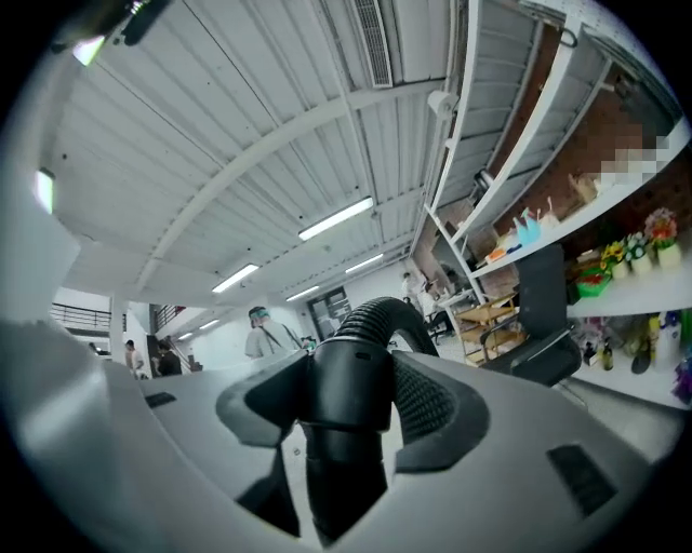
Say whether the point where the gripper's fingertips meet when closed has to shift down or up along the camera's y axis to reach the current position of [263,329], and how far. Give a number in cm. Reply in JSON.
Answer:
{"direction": "down", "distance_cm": 39.5}

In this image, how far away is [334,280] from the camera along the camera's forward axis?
523.3 cm

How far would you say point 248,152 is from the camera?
1260 mm

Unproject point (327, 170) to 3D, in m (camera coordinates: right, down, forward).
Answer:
(-0.288, -1.356, 1.938)

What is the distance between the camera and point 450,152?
968 millimetres

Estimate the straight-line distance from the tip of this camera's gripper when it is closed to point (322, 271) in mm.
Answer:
5155

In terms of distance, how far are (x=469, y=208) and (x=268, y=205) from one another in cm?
281.8

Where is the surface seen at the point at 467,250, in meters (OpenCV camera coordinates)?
(1.377, -0.261, 1.638)

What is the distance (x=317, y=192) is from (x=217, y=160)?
4.476 feet

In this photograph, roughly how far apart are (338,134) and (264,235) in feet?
6.565

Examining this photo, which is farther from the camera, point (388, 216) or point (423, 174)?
point (388, 216)

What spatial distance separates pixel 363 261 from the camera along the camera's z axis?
4732 mm

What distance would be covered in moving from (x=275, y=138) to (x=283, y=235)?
1842 millimetres

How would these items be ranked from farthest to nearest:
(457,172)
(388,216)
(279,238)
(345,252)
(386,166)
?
(345,252), (388,216), (279,238), (386,166), (457,172)

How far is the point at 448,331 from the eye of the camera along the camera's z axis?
122.05 inches

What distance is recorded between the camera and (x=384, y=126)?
5.132 ft

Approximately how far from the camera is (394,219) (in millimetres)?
3782

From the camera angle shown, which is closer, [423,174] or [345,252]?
[423,174]

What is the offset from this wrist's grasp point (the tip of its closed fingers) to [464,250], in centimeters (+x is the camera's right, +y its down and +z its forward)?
(133.7, -31.2, 153.4)

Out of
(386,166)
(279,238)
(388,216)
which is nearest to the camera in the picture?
(386,166)

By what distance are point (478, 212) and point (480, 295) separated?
2.981 feet

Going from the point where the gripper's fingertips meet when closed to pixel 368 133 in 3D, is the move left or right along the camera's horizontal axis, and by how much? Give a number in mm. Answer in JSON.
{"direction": "right", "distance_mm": 240}

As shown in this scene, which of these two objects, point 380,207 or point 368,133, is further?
point 380,207

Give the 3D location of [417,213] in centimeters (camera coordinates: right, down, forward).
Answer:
(175.7, -151.0, 383.6)

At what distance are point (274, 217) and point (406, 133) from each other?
2265mm

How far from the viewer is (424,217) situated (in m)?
3.423

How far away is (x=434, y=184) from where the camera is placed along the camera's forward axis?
7.893 ft
